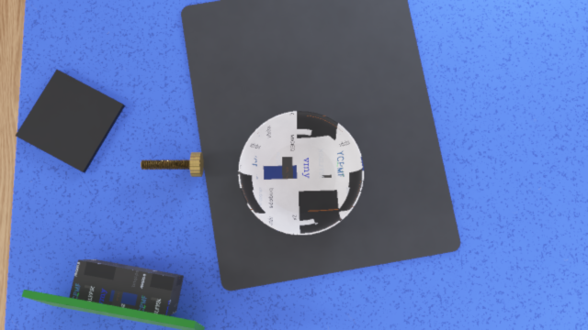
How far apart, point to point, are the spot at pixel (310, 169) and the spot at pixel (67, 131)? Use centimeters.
29.0
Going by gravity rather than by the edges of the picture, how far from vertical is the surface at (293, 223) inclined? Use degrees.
43
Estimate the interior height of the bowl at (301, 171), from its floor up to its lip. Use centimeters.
4.8
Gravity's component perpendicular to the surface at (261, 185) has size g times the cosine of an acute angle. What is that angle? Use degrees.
36
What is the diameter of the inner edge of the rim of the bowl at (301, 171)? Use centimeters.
13.3
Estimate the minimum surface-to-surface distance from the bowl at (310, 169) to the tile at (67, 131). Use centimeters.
16.5
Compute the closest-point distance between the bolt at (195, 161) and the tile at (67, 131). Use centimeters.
5.8
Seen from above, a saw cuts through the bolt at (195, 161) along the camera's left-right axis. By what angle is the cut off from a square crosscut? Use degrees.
89
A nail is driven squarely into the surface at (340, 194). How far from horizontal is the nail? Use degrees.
49
